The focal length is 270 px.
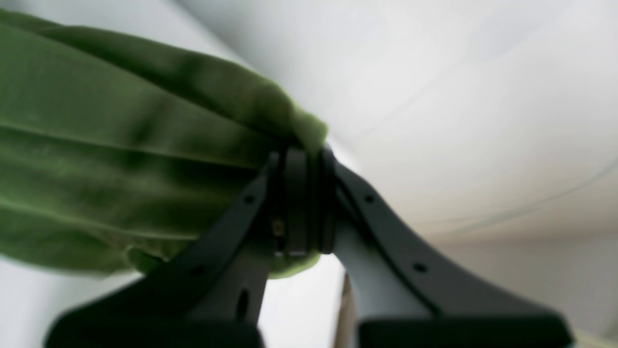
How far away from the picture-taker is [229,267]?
6.0cm

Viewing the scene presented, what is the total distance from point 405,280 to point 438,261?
1.1cm

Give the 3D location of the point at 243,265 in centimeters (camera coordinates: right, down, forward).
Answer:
(-1.7, 2.4, 6.9)

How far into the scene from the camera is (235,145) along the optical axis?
0.127 m

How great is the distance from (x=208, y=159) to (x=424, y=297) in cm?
11.0

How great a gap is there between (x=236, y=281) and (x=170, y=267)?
0.053ft

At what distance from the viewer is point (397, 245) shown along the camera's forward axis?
64 millimetres

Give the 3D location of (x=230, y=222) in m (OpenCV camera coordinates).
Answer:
(-0.022, 0.013, 0.074)

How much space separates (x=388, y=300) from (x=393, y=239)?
0.014 m

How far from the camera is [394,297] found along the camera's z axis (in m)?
0.059

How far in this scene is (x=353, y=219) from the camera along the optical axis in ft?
0.266

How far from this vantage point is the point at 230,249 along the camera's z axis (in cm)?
6.4

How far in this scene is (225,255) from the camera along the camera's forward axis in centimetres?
6.2

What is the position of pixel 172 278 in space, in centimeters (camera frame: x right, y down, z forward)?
(-2.8, 2.1, 5.5)

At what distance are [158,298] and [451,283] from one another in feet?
0.188

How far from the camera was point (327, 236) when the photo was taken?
0.103 m

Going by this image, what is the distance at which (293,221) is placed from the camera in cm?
9.8
